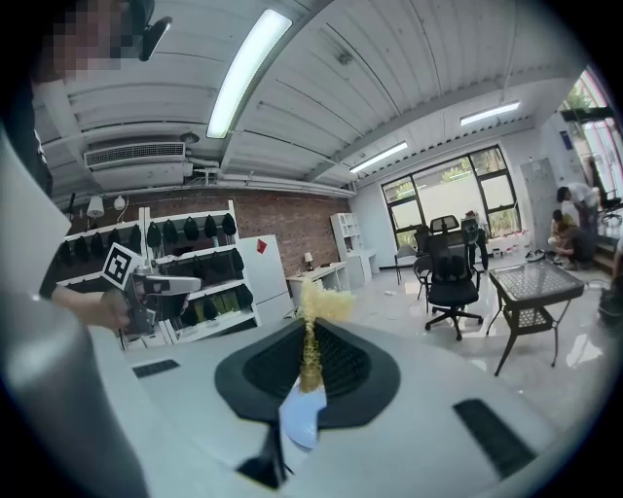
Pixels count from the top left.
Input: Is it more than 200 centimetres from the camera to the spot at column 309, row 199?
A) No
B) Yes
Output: B)
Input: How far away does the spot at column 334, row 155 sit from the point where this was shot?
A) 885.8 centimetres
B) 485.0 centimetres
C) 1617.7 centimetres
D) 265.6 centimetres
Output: D)
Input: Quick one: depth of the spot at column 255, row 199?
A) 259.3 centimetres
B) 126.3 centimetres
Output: A)
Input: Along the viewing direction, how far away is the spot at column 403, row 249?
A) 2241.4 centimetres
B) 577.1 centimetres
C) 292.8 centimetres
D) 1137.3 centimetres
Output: C)
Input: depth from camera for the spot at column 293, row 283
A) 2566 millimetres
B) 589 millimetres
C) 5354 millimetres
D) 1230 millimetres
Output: A)
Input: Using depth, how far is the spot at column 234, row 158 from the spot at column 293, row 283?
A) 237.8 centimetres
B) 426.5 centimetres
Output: A)
